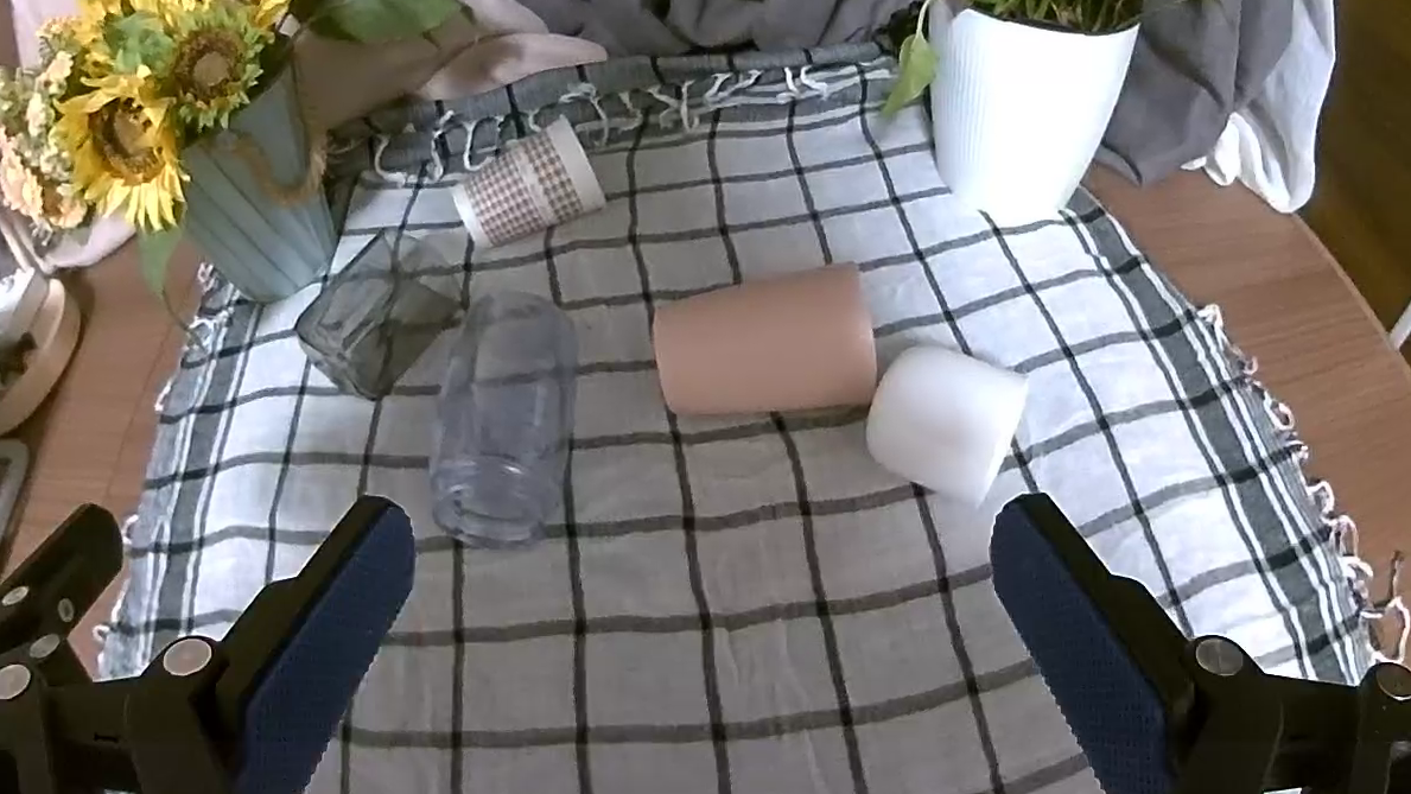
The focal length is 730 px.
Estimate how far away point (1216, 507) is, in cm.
31.2
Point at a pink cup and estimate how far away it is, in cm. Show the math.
Position in the image: (762, 342)
Endpoints: (657, 363), (871, 333)
Apparent size = √((871 - 657)² + (363 - 333)²) = 216 px
Real size ≈ 10.6 cm
Depth = focal length · real size / apparent size = 730 · 10.6 / 216 = 35.8 cm
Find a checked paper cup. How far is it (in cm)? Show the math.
Position in the image: (526, 179)
Endpoints: (460, 216), (588, 159)
Apparent size = √((588 - 460)² + (216 - 159)²) = 140 px
Real size ≈ 9.5 cm
Depth = focal length · real size / apparent size = 730 · 9.5 / 140 = 49.5 cm
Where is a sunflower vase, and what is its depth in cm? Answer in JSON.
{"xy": [261, 216], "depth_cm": 44.2}
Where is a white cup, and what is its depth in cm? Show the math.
Position in the image: (947, 420)
Endpoints: (921, 486), (969, 356)
Apparent size = √((969 - 921)² + (486 - 356)²) = 139 px
Real size ≈ 6.5 cm
Depth = focal length · real size / apparent size = 730 · 6.5 / 139 = 34.1 cm
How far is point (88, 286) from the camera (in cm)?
55.7
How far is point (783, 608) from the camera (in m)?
0.317
